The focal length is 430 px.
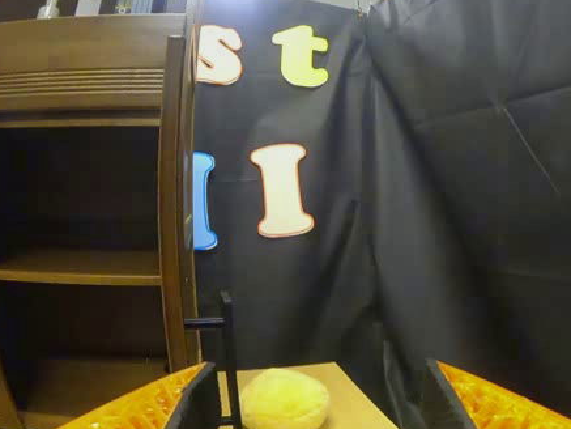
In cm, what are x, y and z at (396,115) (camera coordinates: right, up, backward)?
(33.4, 33.8, -120.5)

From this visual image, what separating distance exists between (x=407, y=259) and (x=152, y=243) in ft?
2.137

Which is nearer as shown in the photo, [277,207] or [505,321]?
[505,321]

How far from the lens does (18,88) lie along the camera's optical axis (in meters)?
0.451

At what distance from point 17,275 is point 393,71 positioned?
1164 mm

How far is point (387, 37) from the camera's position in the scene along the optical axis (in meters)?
1.249

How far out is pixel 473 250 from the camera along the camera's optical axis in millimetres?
854

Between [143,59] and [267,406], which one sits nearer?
[143,59]

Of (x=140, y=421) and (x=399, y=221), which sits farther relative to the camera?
(x=399, y=221)

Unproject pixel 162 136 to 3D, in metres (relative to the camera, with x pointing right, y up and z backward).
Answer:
(-0.073, 0.051, -0.238)

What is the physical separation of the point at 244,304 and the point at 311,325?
0.812 ft

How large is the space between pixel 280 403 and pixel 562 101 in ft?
2.513

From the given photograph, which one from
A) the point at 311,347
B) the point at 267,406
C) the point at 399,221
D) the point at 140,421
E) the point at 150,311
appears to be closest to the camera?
the point at 140,421

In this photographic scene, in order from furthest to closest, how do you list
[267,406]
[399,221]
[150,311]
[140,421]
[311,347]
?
[311,347] → [399,221] → [150,311] → [267,406] → [140,421]

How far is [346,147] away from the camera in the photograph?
55.10 inches

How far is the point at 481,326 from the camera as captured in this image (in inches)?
33.37

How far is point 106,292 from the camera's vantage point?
2.839 feet

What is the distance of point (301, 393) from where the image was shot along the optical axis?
0.697m

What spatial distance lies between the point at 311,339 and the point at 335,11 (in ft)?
4.577

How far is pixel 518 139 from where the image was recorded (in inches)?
26.86

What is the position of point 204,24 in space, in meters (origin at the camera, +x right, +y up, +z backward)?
(-0.289, 0.724, -1.276)

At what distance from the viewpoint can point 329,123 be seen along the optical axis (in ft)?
4.573

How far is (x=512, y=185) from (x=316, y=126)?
0.800m
